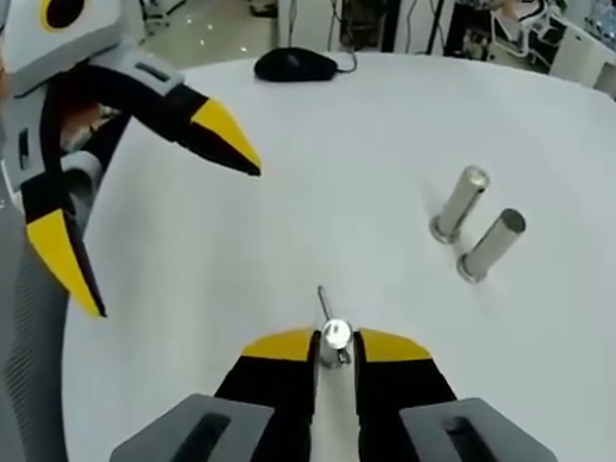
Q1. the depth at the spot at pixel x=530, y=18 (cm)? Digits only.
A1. 116.1

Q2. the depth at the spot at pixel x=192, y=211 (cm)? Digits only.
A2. 23.0

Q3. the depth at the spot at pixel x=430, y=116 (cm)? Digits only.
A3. 30.8

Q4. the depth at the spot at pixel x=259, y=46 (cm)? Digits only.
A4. 214.4

